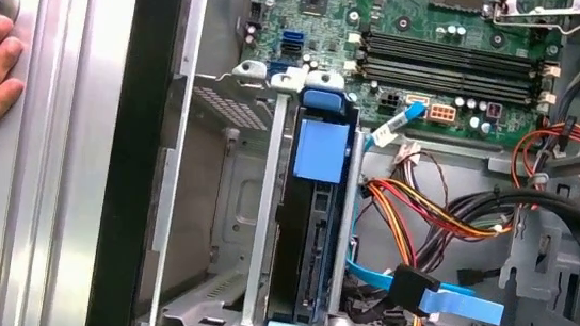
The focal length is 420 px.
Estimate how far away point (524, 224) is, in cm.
28.8
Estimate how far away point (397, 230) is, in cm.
25.8
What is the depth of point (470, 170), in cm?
34.0
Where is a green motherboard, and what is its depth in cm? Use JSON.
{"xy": [412, 1], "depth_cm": 32.7}
